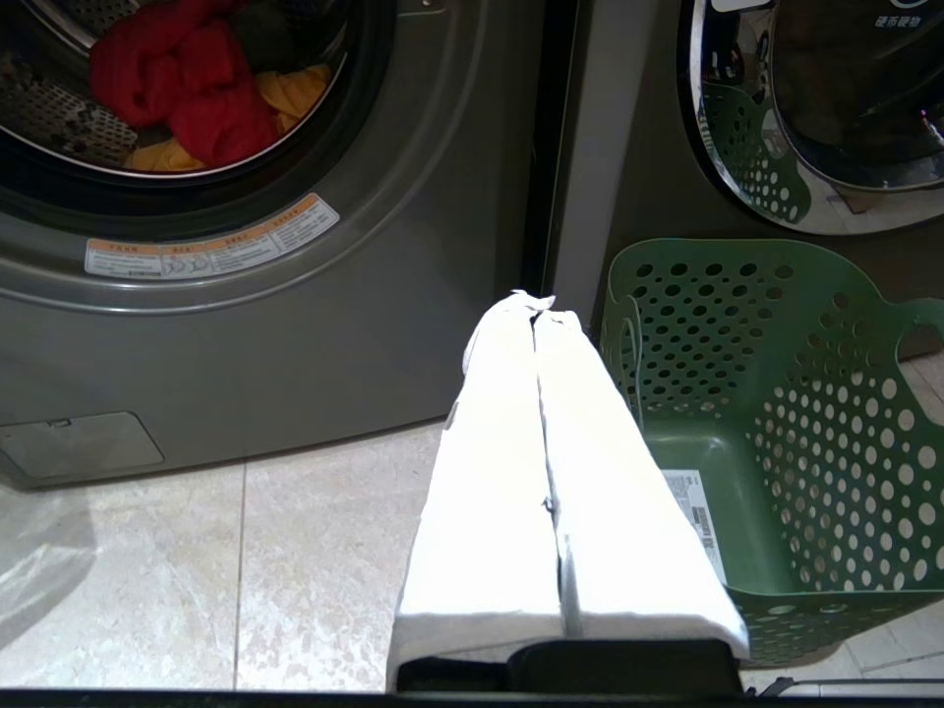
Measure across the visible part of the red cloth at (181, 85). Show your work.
True size ≈ 15.5 cm
Endpoints: (103, 104), (249, 70)
Size in pixels = sqrt((249 - 103)^2 + (104 - 70)^2) = 150 px
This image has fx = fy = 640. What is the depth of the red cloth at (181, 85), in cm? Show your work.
Distance = focal length * true size / size in pixels = 640 * 15.5 / 150 = 66.1 cm
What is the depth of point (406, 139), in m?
0.59
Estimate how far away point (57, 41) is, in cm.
87.0
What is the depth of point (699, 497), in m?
0.83
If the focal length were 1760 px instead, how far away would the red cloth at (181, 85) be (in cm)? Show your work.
Distance = focal length * true size / size in pixels = 1760 * 15.5 / 150 = 181.9 cm
